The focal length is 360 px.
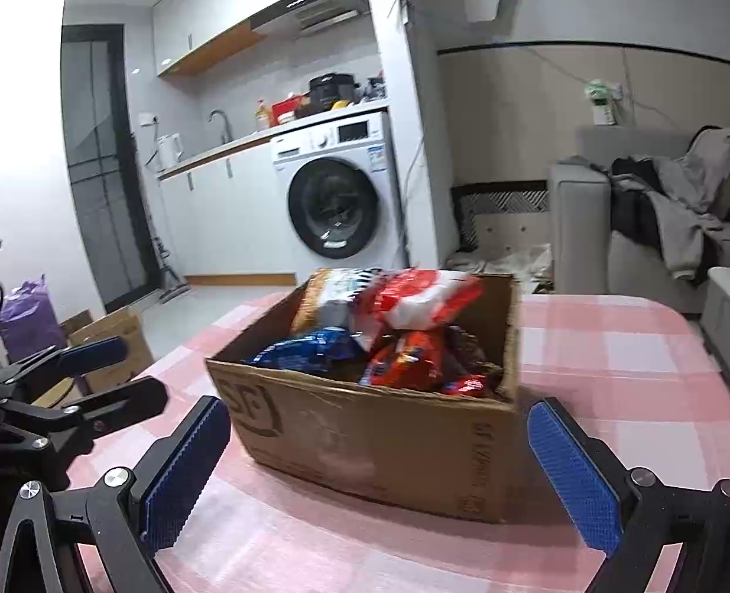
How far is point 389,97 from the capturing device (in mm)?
1638

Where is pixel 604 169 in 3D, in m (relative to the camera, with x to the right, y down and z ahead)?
(1.323, -0.708, 1.604)

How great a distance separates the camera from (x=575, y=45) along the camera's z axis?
5.868 feet

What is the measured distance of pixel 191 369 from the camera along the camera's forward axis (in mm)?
522

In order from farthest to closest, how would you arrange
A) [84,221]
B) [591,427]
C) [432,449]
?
[84,221] > [591,427] > [432,449]

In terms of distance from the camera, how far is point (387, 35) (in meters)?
1.489

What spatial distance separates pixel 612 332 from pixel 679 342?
10.5cm

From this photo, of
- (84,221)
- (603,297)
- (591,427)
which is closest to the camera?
(591,427)

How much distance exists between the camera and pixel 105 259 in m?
2.461

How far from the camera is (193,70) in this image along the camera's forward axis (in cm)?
279.5

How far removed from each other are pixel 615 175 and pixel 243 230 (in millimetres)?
2465

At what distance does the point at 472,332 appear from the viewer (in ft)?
1.203

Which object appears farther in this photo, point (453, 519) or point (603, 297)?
point (603, 297)

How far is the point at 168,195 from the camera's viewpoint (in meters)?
2.853

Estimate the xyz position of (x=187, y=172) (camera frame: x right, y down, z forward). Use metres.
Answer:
(-1.494, -1.034, 2.652)

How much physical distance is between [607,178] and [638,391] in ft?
4.405

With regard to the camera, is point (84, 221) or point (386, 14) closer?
point (386, 14)

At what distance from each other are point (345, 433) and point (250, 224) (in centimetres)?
255.7

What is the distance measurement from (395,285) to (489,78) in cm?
254.2

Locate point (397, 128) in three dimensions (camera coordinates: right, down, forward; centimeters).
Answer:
(15.9, -84.8, 169.3)

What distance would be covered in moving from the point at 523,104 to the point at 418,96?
105.0 centimetres

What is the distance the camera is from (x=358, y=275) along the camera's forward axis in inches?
14.02

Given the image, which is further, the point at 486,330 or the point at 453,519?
the point at 486,330
